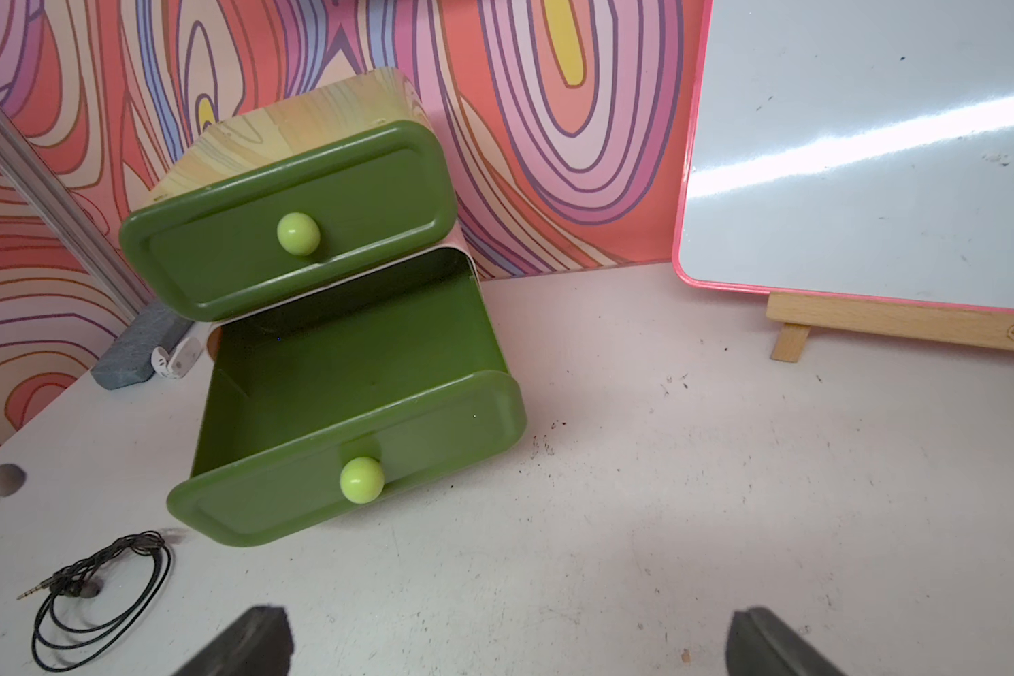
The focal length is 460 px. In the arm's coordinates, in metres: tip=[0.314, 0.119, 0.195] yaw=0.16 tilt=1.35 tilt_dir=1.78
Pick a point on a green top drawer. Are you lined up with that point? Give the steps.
Green top drawer: pixel (372, 186)
Where the gripper would land if lowered vertically: below the picture
Error right in the picture ≈ -0.096 m
Error up in the picture ≈ 0.258 m
Picture right, in the arm's axes = (cos(yaw), sin(yaw)) = (cos(0.16), sin(0.16)) = (0.987, 0.159)
Picture up, in the arm's axes = (-sin(yaw), cos(yaw)) = (-0.159, 0.987)
Move = error right × picture right + error up × picture up = -0.096 × (0.987, 0.159) + 0.258 × (-0.159, 0.987) = (-0.136, 0.239) m
Goal = tip + move = (0.314, 0.119) + (-0.136, 0.239) = (0.178, 0.358) m
Distance to move = √((-0.136)² + 0.239²) = 0.275 m
Lined up (within 0.02 m)? 0.275 ≥ 0.02, so no
